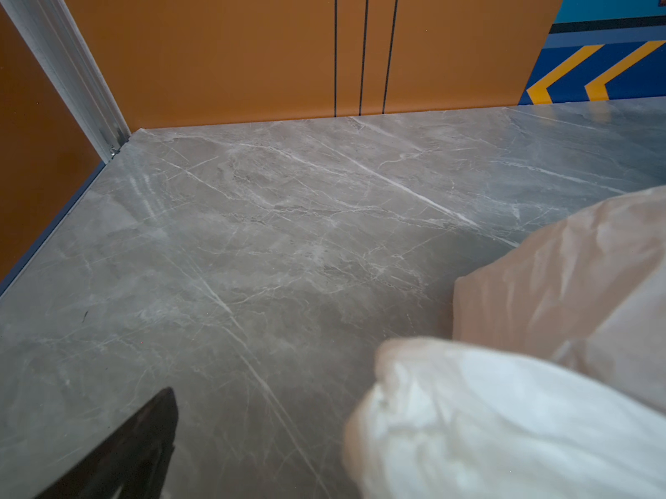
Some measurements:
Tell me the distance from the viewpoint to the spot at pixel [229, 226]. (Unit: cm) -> 25.6cm
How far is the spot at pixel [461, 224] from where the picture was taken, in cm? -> 25.6cm
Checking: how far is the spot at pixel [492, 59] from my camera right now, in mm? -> 396mm
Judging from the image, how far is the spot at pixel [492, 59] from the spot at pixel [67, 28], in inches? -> 21.6in
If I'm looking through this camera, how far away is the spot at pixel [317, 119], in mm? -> 391mm
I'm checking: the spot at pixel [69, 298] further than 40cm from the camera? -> no
